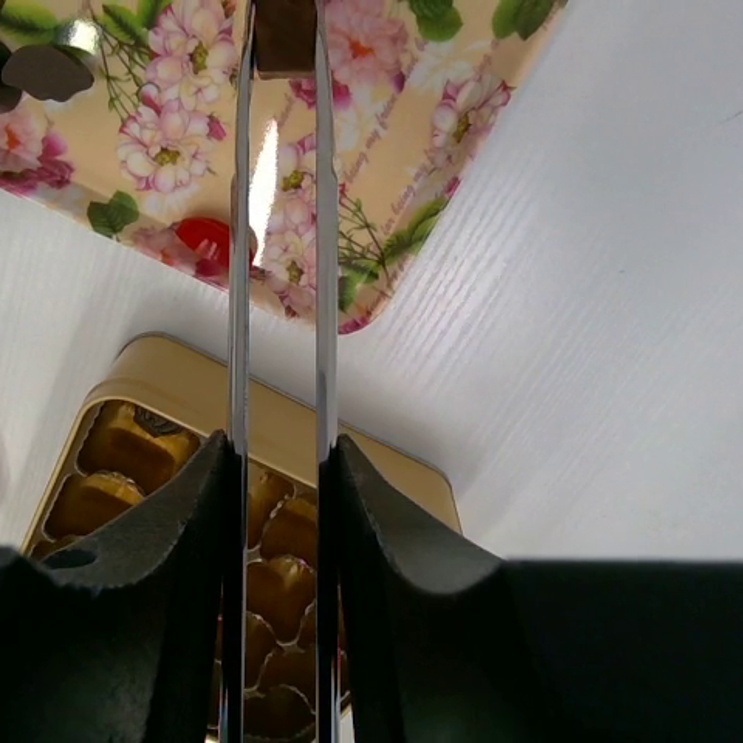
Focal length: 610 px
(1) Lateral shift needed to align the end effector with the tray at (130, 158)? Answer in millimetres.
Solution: Probably 63 millimetres left.
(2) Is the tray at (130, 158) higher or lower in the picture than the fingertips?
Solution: In the picture, the tray at (130, 158) appears higher than the fingertips.
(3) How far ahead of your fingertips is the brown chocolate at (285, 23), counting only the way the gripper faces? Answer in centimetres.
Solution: 6.4 centimetres along the approach axis.
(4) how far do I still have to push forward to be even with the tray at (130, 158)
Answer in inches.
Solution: Roughly 5.4 inches.
